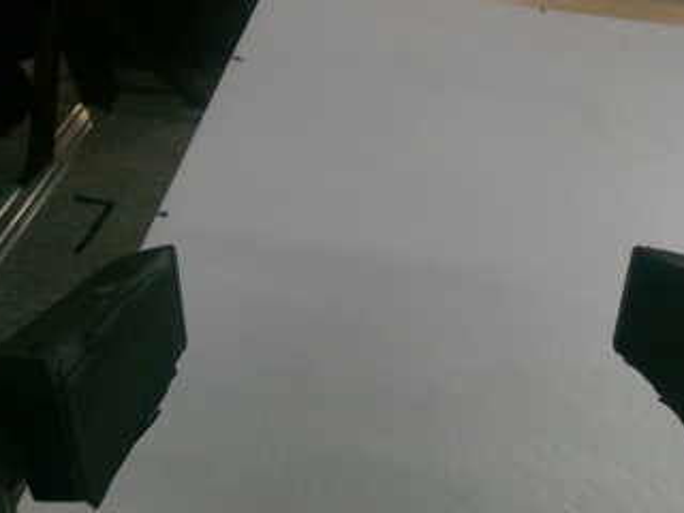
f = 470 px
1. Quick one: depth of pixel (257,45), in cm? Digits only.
28.5
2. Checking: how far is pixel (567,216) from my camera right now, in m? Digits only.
0.207
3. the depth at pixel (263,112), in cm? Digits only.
24.0
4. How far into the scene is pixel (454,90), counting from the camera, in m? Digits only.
0.270
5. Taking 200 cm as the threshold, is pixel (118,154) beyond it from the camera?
No.
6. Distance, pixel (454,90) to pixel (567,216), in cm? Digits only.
10.8
